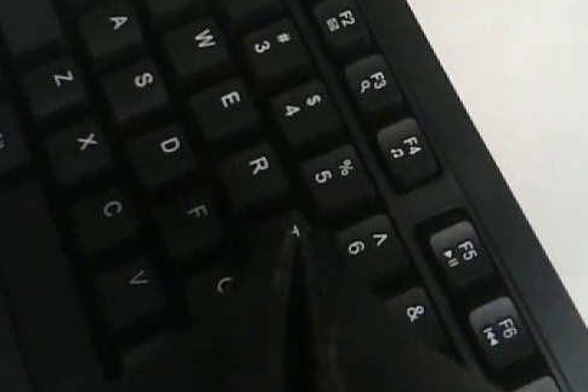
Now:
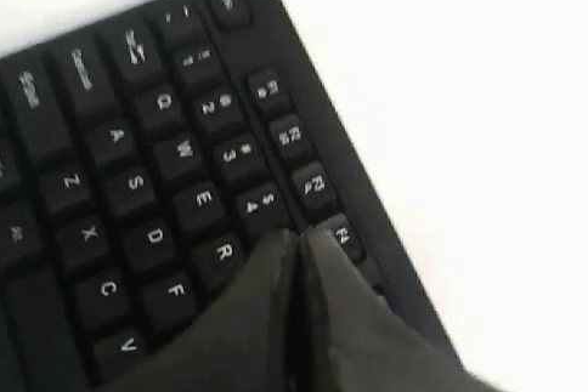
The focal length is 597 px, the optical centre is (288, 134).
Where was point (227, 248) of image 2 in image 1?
[262, 161]
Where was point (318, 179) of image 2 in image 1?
[379, 75]
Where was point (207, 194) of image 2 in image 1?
[234, 95]
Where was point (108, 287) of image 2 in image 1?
[112, 206]
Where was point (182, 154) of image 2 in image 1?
[202, 45]
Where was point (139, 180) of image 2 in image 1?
[147, 77]
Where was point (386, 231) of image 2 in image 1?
[466, 140]
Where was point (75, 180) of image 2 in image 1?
[68, 77]
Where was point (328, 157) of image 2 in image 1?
[391, 48]
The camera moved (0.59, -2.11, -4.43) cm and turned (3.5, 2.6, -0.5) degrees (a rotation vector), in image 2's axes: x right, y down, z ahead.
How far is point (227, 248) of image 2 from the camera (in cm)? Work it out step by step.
Match in image 1: (262, 161)
Lens distortion: small
With the camera's turn undone = (262, 161) rotated by (-3.5, -2.6, 0.5) degrees = (234, 197)
Parallax in y = 197 - 248 = -51 px
Pixels from centre = 197 - 134 = 63 px
Depth = (focal length × move down - pixels from centre × move ahead) / parallax = (597 × (-2.11) - 63 × (-4.43)) / (-51) = (-1259.67 - (-279.09)) / (-51) = -980.58 / (-51) = 19.2 cm
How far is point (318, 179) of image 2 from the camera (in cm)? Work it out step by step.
Match in image 1: (379, 75)
Lens distortion: small
With the camera's turn undone = (379, 75) rotated by (-3.5, -2.6, 0.5) degrees = (351, 113)
Parallax in y = 113 - 179 = -66 px
Pixels from centre = 113 - 134 = -21 px
Depth = (focal length × move down - pixels from centre × move ahead) / parallax = (597 × (-2.11) - (-21) × (-4.43)) / (-66) = (-1259.67 - 93.03) / (-66) = -1352.7 / (-66) = 20.5 cm
